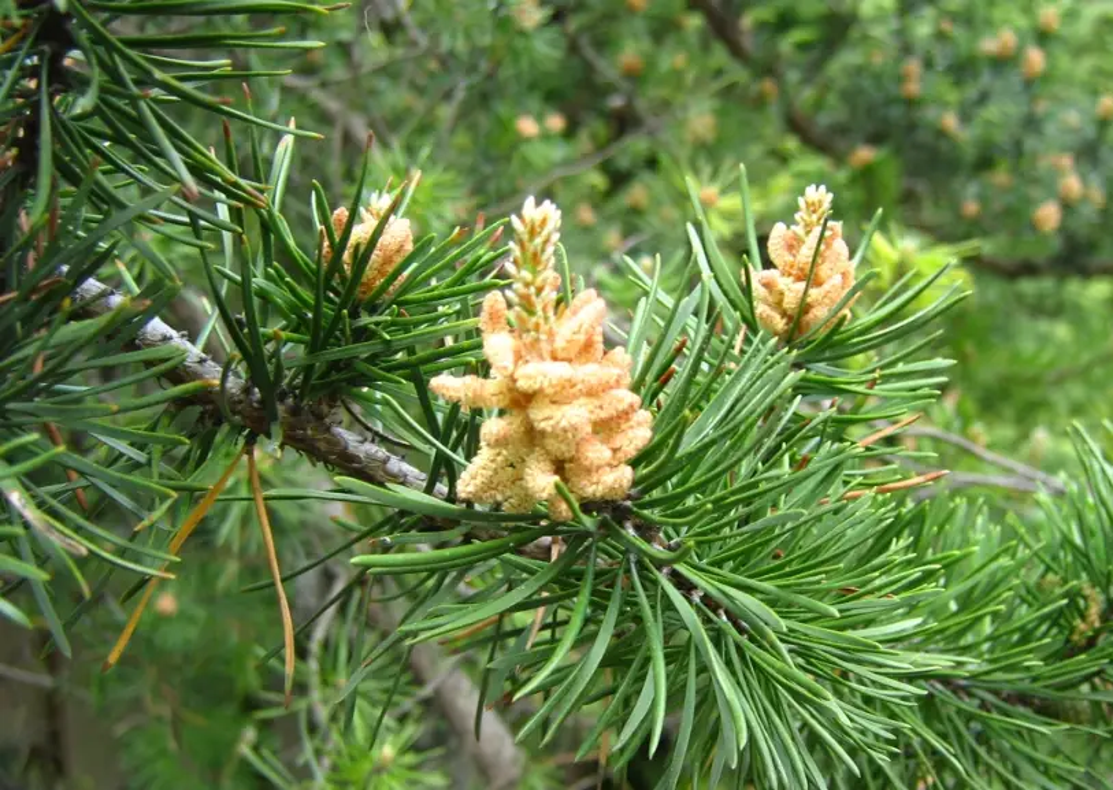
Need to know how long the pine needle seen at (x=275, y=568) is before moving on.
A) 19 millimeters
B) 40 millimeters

B) 40 millimeters

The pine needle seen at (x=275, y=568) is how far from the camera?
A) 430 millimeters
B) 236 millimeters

B) 236 millimeters

